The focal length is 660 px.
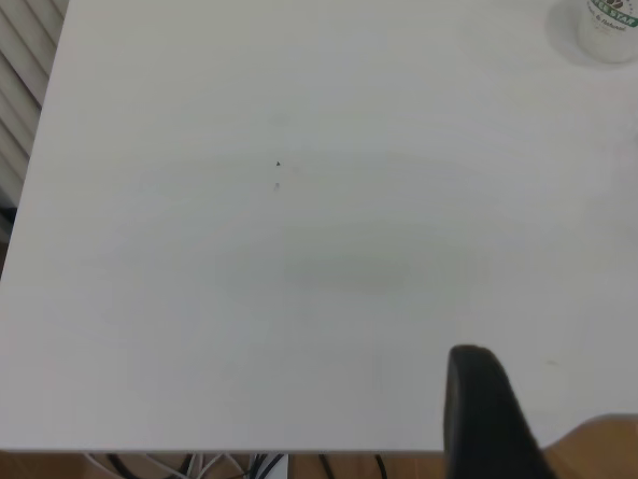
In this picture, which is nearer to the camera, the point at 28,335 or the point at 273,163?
the point at 28,335

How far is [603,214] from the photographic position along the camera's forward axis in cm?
51.8

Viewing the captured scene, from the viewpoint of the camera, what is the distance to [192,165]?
57.0 cm

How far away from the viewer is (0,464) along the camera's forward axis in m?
1.29

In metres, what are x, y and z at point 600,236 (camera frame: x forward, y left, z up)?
(0.510, -0.217, 0.002)

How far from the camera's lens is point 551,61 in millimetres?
585

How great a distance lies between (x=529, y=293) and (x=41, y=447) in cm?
37.3

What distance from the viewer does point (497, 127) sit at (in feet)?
1.84

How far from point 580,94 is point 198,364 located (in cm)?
38.9

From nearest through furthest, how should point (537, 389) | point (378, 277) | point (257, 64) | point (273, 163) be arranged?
point (537, 389) < point (378, 277) < point (273, 163) < point (257, 64)

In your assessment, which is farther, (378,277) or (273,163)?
(273,163)

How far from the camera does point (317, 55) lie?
611 mm

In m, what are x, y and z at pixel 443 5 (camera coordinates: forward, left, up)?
(0.624, -0.117, 0.220)

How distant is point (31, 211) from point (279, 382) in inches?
10.26

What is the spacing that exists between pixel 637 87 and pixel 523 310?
0.23m

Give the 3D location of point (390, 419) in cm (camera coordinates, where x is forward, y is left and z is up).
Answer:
(46.4, -5.0, -12.7)

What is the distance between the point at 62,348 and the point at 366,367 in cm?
23.1

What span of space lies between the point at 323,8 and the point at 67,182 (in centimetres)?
28.7

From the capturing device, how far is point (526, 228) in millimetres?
518

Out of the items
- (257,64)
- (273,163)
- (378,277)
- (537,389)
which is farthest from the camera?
(257,64)

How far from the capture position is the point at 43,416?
48.6 centimetres

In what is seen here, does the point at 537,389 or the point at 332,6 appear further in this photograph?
the point at 332,6

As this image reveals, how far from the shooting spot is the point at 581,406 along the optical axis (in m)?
0.46
